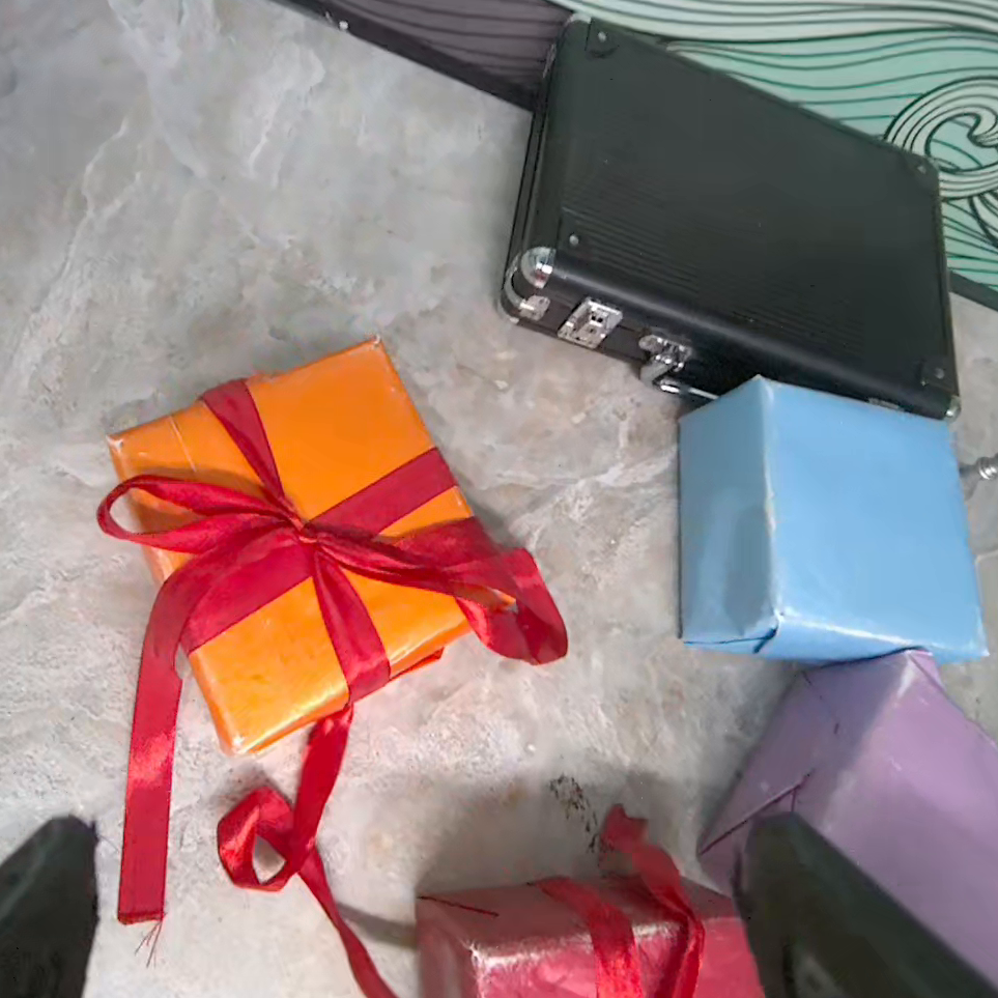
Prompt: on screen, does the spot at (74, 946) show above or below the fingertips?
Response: below

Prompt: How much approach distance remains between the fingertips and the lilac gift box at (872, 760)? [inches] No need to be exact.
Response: approx. 7 in

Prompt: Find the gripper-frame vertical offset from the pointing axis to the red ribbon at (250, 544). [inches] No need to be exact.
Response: down by 3 in

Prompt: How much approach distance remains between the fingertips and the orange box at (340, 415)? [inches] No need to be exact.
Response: approx. 9 in

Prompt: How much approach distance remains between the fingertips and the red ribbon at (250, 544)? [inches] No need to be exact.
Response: approx. 7 in

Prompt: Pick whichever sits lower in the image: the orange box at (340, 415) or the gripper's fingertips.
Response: the gripper's fingertips

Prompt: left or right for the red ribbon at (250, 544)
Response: left

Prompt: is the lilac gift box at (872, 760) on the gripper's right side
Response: yes

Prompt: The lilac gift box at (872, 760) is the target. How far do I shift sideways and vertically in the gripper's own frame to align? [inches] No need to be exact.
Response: right by 8 in, down by 7 in

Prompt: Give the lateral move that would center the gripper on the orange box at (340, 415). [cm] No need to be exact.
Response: left by 4 cm

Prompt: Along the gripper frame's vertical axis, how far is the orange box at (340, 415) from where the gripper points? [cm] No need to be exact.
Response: down by 5 cm

